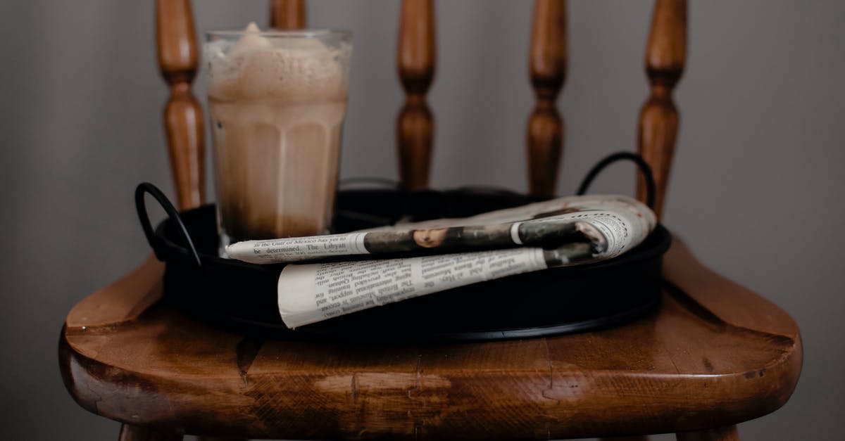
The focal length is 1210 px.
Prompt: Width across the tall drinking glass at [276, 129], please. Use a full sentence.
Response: The breadth of the tall drinking glass at [276, 129] is about 8.5 cm.

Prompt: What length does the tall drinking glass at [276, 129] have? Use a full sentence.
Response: Judging from the image, the tall drinking glass at [276, 129] is about 13.6 cm long.

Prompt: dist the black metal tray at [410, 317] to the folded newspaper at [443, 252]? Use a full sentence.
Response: The actual distance between the black metal tray at [410, 317] and the folded newspaper at [443, 252] is close to 4.3 cm.

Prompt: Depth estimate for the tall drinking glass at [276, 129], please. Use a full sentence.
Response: Seen from the camera, the tall drinking glass at [276, 129] lies at a depth of 78.3 cm.

